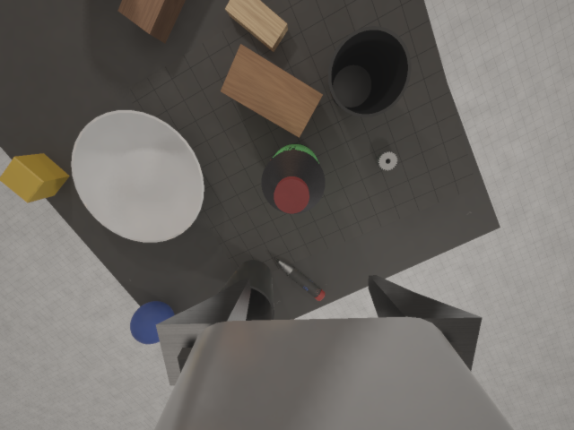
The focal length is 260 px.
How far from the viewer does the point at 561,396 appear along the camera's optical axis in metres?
1.34

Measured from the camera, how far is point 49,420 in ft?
5.21

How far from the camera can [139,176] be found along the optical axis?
0.40m

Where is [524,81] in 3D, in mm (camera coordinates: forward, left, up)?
(904, -809, 458)

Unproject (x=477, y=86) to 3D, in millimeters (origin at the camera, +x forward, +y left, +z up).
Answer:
(916, -659, 445)

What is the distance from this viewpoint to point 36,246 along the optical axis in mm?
1205

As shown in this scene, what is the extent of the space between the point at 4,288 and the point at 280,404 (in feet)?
6.12

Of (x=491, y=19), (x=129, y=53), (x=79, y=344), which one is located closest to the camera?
(x=129, y=53)

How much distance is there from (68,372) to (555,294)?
2.44m

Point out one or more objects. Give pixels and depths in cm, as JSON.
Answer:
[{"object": "bottle", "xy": [293, 187], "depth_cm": 22.1}, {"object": "gear", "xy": [387, 164], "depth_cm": 36.7}, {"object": "bowl", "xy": [137, 176], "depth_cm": 39.7}, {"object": "ball", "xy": [148, 321], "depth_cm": 41.8}, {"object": "block", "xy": [270, 91], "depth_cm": 29.5}]

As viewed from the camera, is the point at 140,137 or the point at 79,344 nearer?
the point at 140,137

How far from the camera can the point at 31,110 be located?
0.38 metres

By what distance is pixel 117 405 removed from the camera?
1518 mm

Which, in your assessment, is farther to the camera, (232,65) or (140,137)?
(140,137)

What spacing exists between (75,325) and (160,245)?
135.1 centimetres

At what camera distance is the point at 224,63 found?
0.35 m

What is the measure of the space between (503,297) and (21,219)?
215.4 centimetres

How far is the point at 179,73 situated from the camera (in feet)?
1.16
